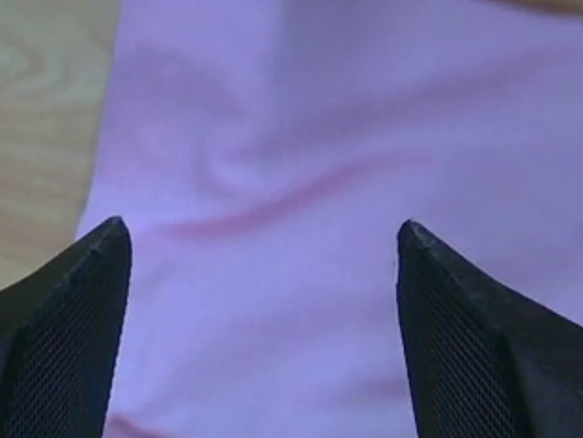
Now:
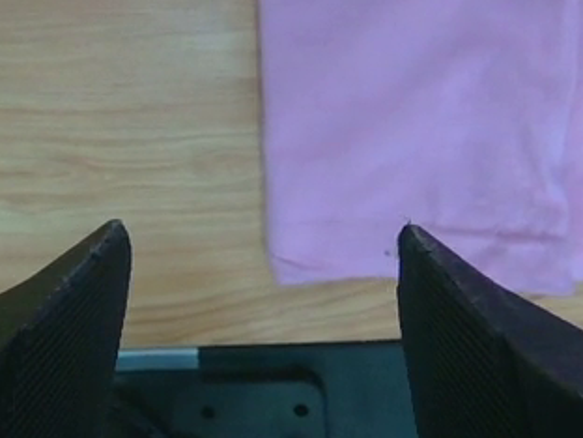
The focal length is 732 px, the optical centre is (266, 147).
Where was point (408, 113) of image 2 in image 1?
out of view
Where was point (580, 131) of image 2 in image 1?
out of view
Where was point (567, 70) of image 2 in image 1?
out of view
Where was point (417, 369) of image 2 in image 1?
on the gripper
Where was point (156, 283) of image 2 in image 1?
out of view
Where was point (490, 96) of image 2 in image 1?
out of view
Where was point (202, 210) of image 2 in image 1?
out of view
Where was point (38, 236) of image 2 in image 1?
out of view
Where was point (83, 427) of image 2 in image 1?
on the gripper
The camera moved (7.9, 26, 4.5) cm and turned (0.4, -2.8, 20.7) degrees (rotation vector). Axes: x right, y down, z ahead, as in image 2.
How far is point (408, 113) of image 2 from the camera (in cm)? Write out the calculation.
In image 1: out of view, so can't triangulate
Depth by eye ≈ 27.0 cm
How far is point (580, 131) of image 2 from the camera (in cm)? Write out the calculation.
In image 1: out of view, so can't triangulate
Depth by eye ≈ 26.7 cm
